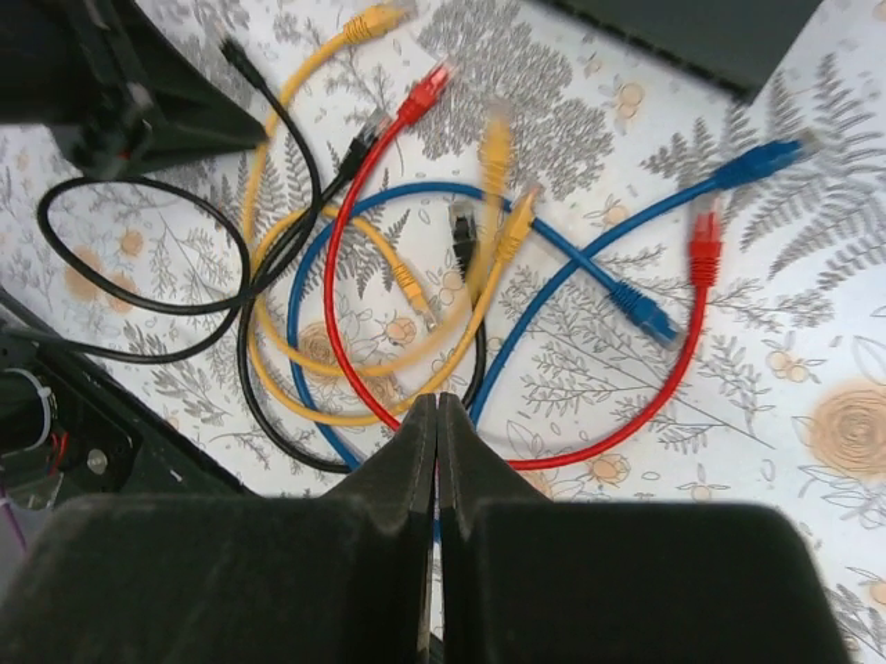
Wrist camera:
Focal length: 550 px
Is the yellow plug seen at (518, 224) located on the left relative to the gripper in this image? Answer yes or no.
No
gap between jaw tips and the red plug seen at (429, 89) in millimetres? Tell me briefly.
Estimated at 214 millimeters.
Along the gripper's axis, how far is the yellow plug seen at (518, 224) ahead of the jaws in millimetres? Tell me briefly.
Still 145 millimeters.
